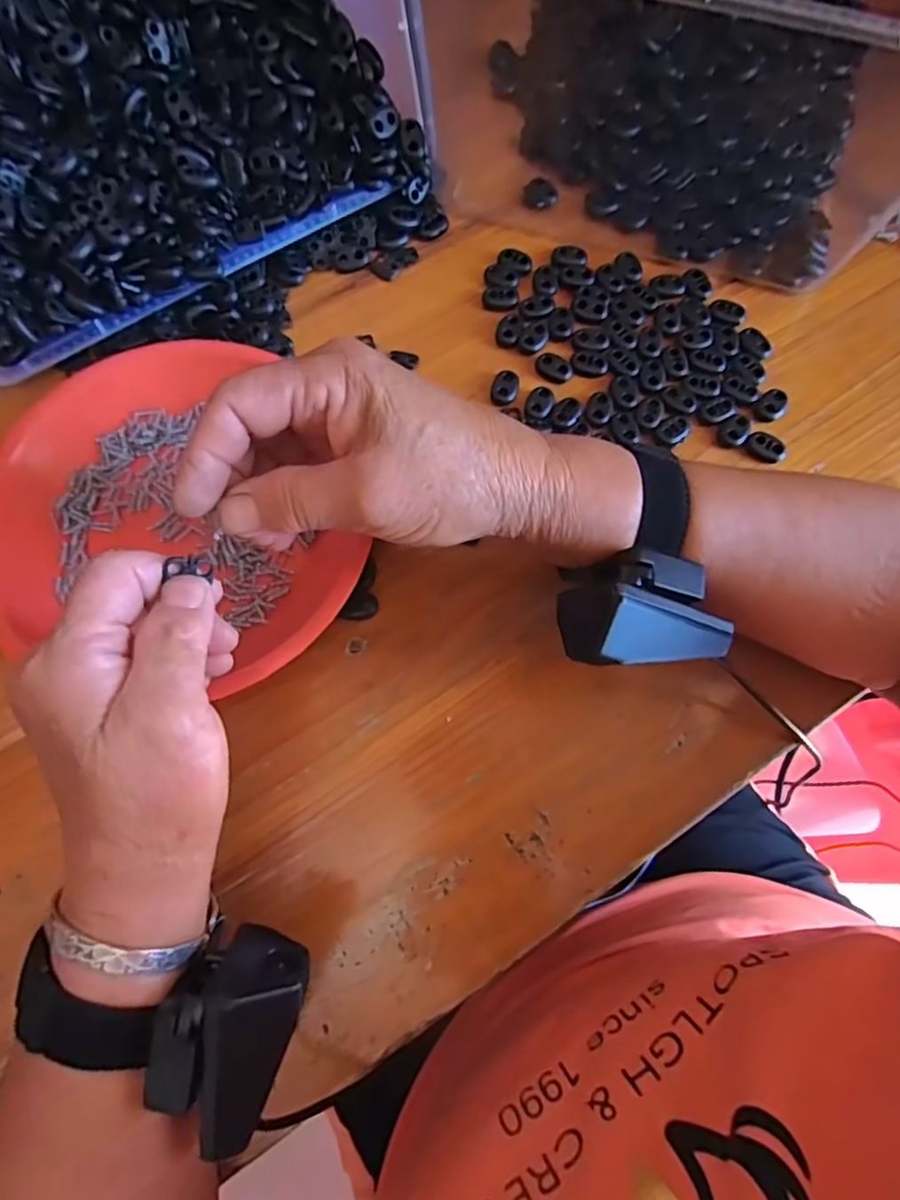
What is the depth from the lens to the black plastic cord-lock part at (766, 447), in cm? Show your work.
Edges: (746, 438), (783, 458)
True size across the line of sight ≈ 2.4 cm
Size in the image = √((783 - 746)² + (458 - 438)²) = 42 px
Focal length ≈ 620 px
Depth = focal length × true size / size in the image = 620 × 2.4 / 42 = 35.4 cm
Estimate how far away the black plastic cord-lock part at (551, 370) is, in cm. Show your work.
Edges: (535, 368), (571, 368)
True size across the line of sight ≈ 2.1 cm
Size in the image = 571 - 535 = 36 px
Depth = focal length × true size / size in the image = 620 × 2.1 / 36 = 36.2 cm
